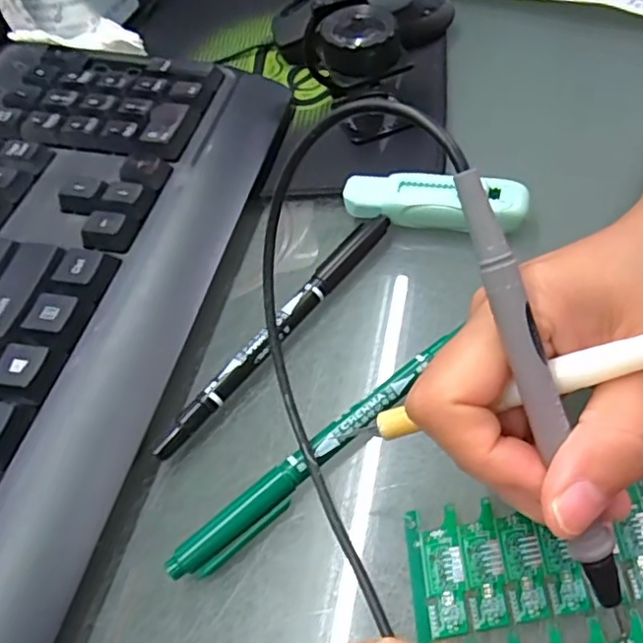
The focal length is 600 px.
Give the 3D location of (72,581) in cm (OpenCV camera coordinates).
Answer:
(-7.8, 8.8, 21.9)

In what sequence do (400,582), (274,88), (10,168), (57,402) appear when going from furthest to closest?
1. (274,88)
2. (10,168)
3. (57,402)
4. (400,582)

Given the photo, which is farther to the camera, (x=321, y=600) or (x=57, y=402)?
(x=57, y=402)

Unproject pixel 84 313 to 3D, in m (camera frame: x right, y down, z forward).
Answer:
(-0.088, -0.002, 0.265)

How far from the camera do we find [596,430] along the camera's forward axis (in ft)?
0.465

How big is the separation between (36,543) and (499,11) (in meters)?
0.393

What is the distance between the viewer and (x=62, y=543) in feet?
0.734

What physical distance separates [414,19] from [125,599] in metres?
0.347

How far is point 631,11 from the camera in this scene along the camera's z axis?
35.6 cm

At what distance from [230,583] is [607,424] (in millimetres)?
137

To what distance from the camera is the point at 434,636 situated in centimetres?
17.7

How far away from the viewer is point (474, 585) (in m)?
0.183

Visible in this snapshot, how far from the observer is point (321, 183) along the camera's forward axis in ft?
1.058

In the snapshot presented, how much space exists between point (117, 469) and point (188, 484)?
2.6 centimetres

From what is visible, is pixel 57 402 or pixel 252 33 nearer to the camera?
pixel 57 402

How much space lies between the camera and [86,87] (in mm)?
349

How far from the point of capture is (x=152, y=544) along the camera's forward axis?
0.736ft

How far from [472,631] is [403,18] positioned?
1.138 ft

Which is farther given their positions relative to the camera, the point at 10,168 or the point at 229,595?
the point at 10,168

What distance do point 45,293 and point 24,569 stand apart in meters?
0.105

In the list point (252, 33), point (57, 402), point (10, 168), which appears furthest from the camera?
point (252, 33)

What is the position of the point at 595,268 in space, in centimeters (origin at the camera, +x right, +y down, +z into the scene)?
(7.9, -1.5, 15.7)

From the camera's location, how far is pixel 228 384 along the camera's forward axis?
0.249 metres
